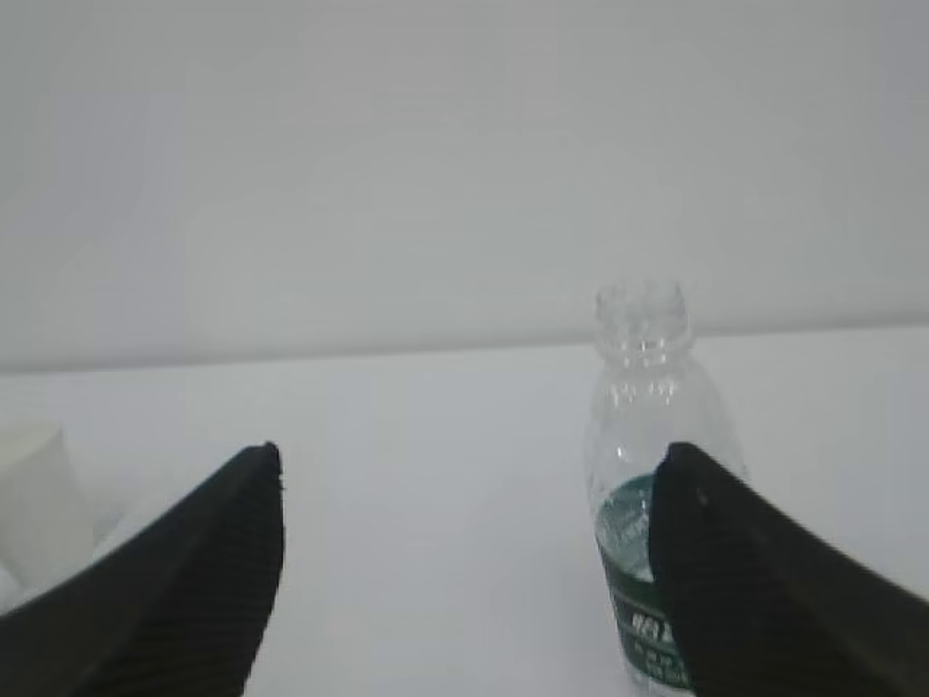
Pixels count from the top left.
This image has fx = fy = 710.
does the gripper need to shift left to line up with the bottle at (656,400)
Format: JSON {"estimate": false}
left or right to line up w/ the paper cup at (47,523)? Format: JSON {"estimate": "left"}
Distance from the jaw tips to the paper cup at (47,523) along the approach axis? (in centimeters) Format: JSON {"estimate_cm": 26}
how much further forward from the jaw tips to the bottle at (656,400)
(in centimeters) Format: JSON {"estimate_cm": 12}
